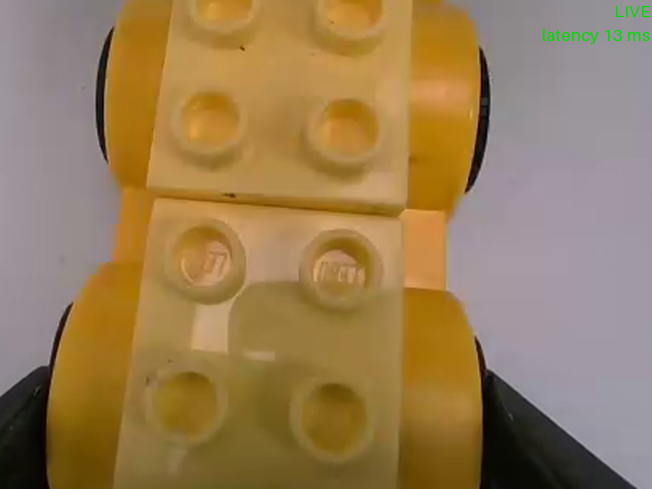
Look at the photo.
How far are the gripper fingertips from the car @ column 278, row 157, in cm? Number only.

4.2

